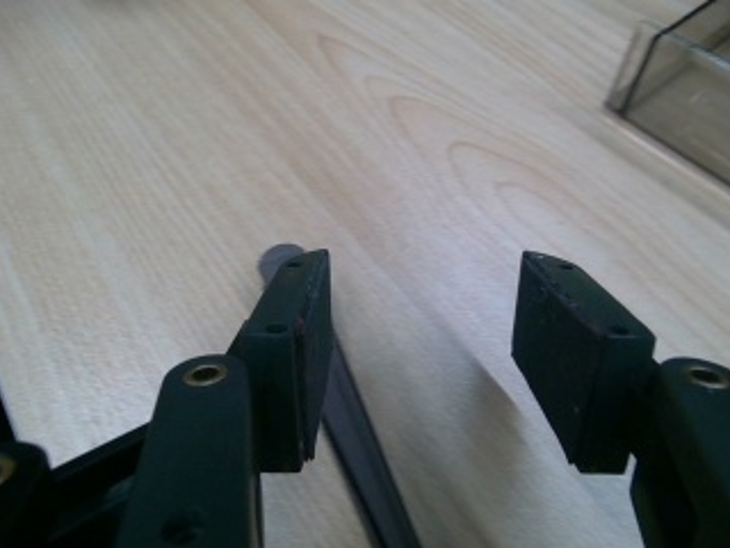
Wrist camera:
> Of pixel x=297, y=272 and pixel x=158, y=156, is the latter farther from the camera? True or false?
True
> Depth estimate for pixel x=345, y=23, please. [millimetres]
Around 197mm.
> Tell me whether the slim dark rod at x=359, y=455 is closer to the camera than pixel x=185, y=85. True or false?
True
> 200mm — is pixel x=258, y=345 closer than that to the camera? True or false?
True
> What's the range from the camera to pixel x=443, y=355? [millimetres]
It's about 119mm away.
> How far does the camera sit from pixel x=274, y=501? [millimetres]
Roughly 103mm from the viewpoint.
